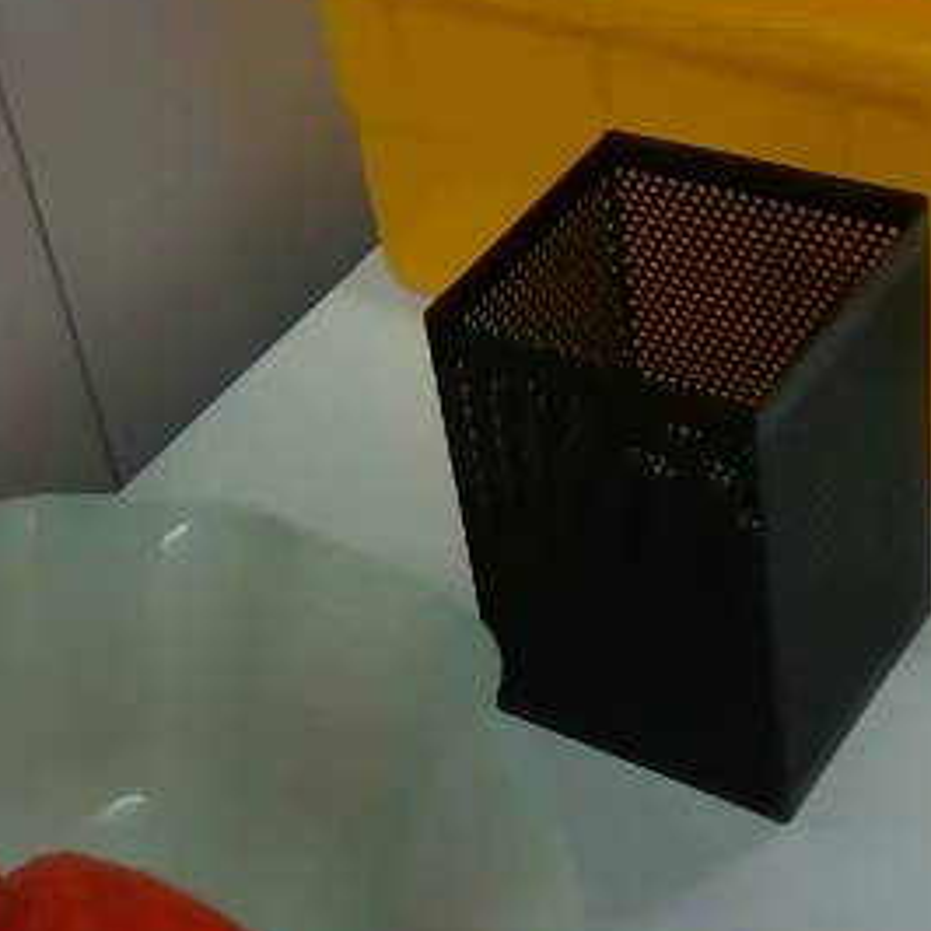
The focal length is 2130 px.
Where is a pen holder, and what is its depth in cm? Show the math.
Location: (747, 281)
Edges: (679, 145), (679, 778)
Size in pixels = 778 − 145 = 633 px
Actual size ≈ 12.9 cm
Depth = focal length × actual size ÷ size in pixels = 2130 × 12.9 ÷ 633 = 43.4 cm
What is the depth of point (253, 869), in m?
0.437
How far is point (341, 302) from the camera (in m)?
0.593
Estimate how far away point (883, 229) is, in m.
0.406
